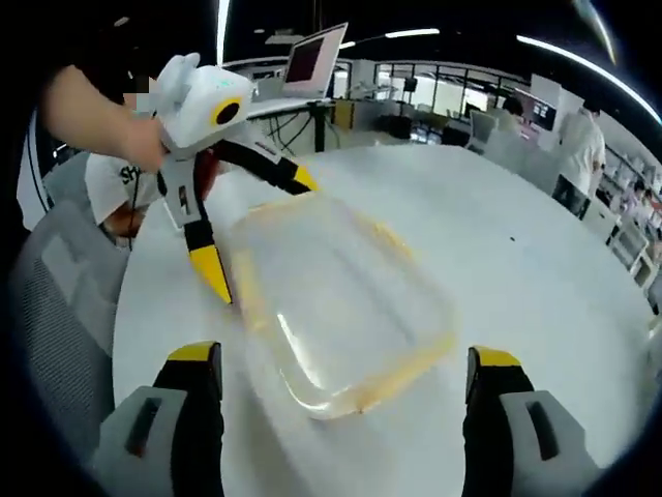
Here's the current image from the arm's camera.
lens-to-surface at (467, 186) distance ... 45.0 cm
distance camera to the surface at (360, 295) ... 21.3 cm
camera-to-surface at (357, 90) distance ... 436.0 cm
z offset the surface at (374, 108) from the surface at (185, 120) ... 405.7 cm
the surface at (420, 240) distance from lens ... 28.3 cm
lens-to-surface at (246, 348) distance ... 16.4 cm
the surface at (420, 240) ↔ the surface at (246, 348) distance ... 24.4 cm
